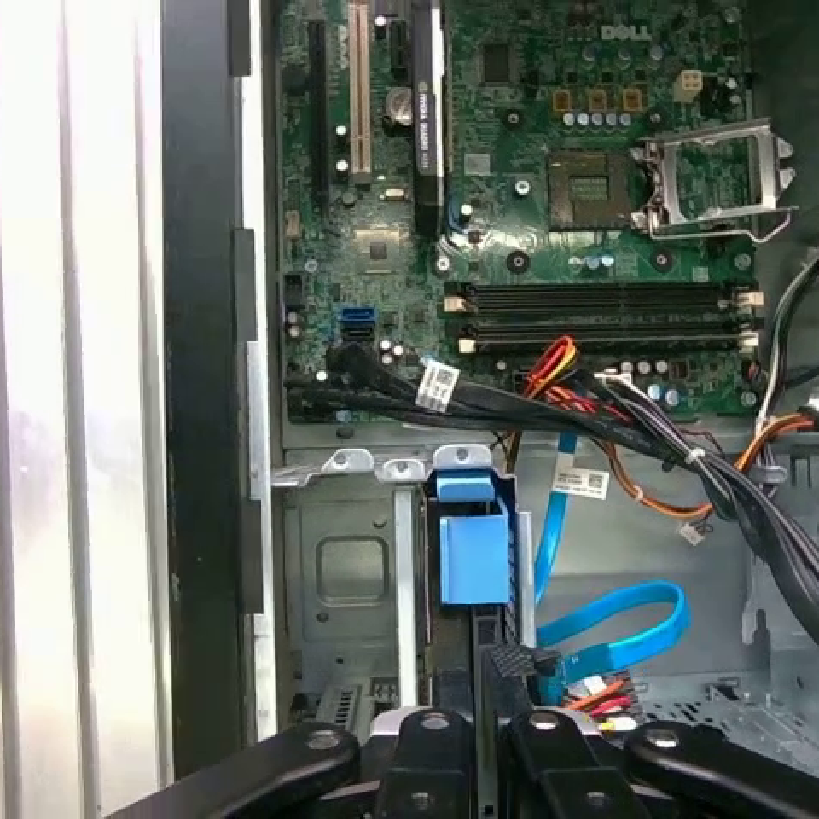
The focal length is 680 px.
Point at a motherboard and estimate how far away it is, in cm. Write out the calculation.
Pixel: (497, 186)
Opposite edges: (282, 209), (772, 209)
Span in pixels = 772 − 282 = 490 px
Actual span ≈ 24.2 cm
Depth = focal length × actual span ÷ span in pixels = 680 × 24.2 ÷ 490 = 33.6 cm
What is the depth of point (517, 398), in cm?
26.9
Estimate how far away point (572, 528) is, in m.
0.361
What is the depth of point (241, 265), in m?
0.190
